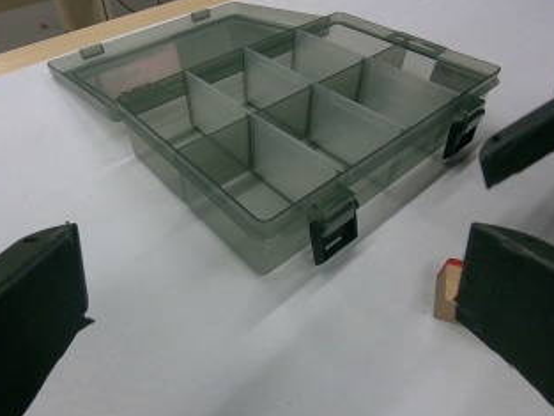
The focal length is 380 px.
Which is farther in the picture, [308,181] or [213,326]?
[308,181]

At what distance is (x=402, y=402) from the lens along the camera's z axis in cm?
15.1

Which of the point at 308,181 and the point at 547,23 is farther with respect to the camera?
the point at 547,23

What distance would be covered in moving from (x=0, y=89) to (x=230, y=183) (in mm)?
225

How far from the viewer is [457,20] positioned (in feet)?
1.363

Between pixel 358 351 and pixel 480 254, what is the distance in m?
0.099

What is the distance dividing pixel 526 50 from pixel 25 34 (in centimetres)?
230.1

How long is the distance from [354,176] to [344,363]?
8.1cm

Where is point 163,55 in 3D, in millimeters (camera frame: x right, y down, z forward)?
(-102, -137, 335)

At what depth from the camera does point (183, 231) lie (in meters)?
0.203

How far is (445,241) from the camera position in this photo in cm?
20.8

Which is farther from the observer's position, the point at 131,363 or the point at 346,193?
the point at 346,193

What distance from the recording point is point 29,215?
0.204 meters

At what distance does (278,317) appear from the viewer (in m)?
0.172

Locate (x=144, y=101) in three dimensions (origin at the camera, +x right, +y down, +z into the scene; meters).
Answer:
(-0.080, -0.064, 0.225)

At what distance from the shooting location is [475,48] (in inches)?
14.61

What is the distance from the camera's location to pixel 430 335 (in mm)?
172
